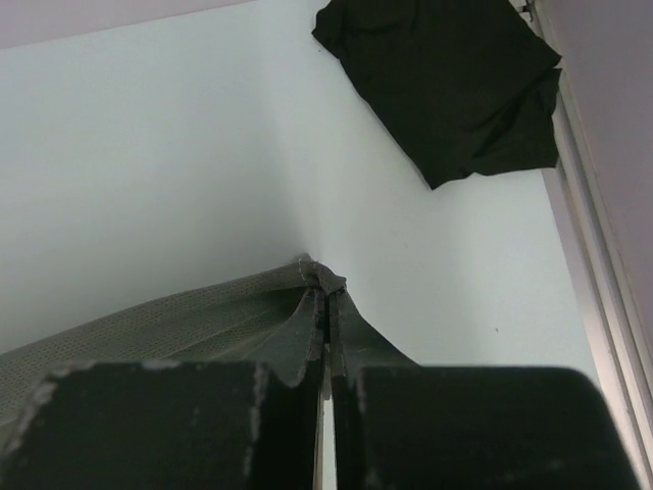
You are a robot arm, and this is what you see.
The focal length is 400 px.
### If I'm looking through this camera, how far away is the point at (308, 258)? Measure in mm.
The camera is 380 millimetres from the point at (308, 258).

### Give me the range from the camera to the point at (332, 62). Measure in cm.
41.2 centimetres or so.

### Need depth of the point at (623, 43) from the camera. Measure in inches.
The point at (623, 43) sits about 14.1 inches away.

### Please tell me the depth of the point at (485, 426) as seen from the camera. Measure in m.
Approximately 0.032 metres.

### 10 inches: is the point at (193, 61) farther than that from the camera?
Yep

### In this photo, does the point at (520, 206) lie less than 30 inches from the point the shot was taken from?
Yep

